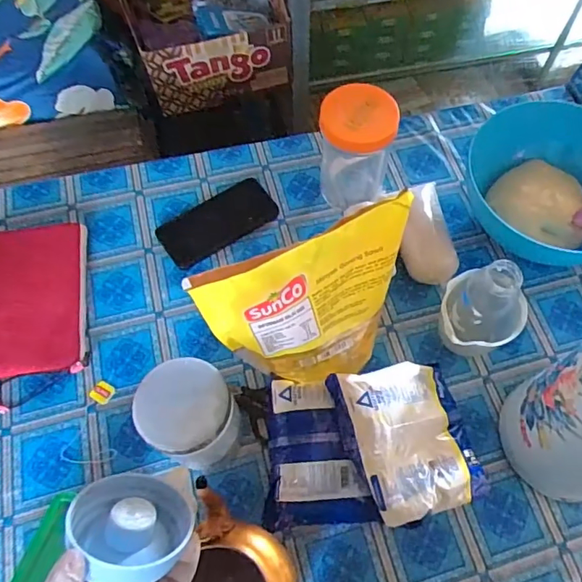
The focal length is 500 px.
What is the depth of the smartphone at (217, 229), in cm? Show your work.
Edges: (166, 252), (269, 194)
True span parallel to the image plane ≈ 17.0 cm
Span in pixels = √((269 - 166)² + (252 - 194)²) = 118 px
Depth = focal length × true span / span in pixels = 500 × 17.0 / 118 = 72.0 cm
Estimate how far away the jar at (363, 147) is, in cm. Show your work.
Edges: (359, 82), (359, 205)
True span parallel to the image plane ≈ 16.7 cm
Span in pixels = 205 - 82 = 123 px
Depth = focal length × true span / span in pixels = 500 × 16.7 / 123 = 67.9 cm
